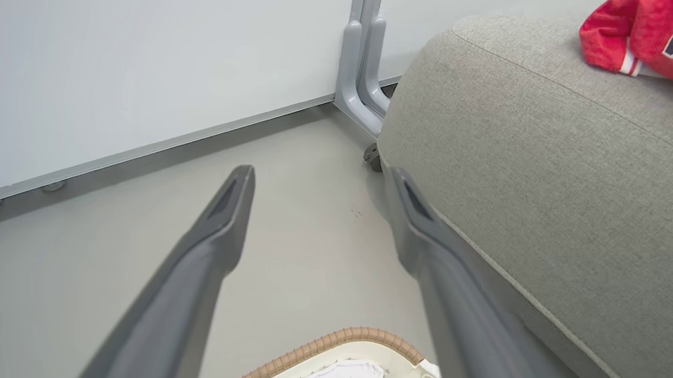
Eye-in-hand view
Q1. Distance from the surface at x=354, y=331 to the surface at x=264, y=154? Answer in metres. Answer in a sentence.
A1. A straight line from the surface at x=264, y=154 to the surface at x=354, y=331 would be 0.429 m long.

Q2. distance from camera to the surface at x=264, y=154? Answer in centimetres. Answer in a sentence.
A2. The estimated depth of the surface at x=264, y=154 from the camera is 65.0 cm.

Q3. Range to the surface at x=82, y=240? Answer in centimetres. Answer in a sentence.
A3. Seen from the camera, the surface at x=82, y=240 lies at a depth of 46.6 cm.

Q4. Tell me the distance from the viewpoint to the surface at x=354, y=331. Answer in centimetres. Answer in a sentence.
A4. The surface at x=354, y=331 lies at roughly 30.4 cm from the camera.

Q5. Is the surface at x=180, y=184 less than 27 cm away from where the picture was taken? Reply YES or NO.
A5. NO

